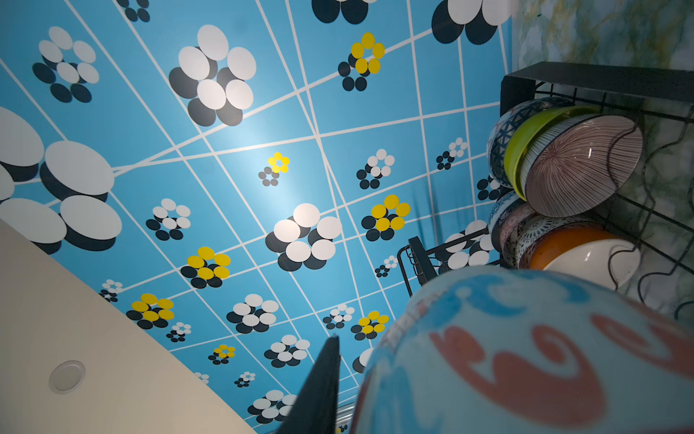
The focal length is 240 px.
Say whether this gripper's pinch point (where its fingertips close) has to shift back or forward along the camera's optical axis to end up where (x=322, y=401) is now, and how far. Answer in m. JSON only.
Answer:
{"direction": "back", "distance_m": 0.026}

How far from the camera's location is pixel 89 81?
361mm

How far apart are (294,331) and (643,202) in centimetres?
71.4

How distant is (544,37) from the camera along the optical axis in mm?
327

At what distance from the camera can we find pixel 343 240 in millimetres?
552

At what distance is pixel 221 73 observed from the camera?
37.7 centimetres

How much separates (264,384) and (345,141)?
0.755 meters

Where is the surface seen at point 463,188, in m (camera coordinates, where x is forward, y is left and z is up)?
(0.532, -0.226, 0.049)

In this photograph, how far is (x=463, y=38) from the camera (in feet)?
1.311

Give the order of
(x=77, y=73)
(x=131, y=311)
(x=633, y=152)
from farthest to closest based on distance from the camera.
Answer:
(x=131, y=311) → (x=77, y=73) → (x=633, y=152)

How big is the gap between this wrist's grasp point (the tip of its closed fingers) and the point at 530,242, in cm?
31.4

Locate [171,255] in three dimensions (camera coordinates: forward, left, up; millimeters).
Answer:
(514, 403, -85)

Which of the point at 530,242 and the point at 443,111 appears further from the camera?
the point at 443,111

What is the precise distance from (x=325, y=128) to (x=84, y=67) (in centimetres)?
35.4

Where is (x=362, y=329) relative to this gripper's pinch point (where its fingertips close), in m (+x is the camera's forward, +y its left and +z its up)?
(0.610, -0.007, -0.266)

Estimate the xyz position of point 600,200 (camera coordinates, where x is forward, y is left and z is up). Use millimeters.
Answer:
(288, -285, 13)

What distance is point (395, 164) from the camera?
0.485m

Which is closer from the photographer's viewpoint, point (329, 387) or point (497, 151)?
point (329, 387)

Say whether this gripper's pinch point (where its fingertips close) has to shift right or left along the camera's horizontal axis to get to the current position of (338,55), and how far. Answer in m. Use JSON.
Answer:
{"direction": "left", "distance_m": 0.036}

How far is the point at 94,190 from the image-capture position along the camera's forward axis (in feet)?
1.426

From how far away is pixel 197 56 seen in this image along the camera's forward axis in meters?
0.364

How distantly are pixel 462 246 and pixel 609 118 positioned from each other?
40.7 centimetres

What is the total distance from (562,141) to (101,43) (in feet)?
2.027

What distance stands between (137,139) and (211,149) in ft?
0.373

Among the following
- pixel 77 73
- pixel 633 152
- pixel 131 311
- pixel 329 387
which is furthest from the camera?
pixel 131 311

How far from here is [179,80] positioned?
0.374m

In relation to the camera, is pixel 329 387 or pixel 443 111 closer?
pixel 329 387
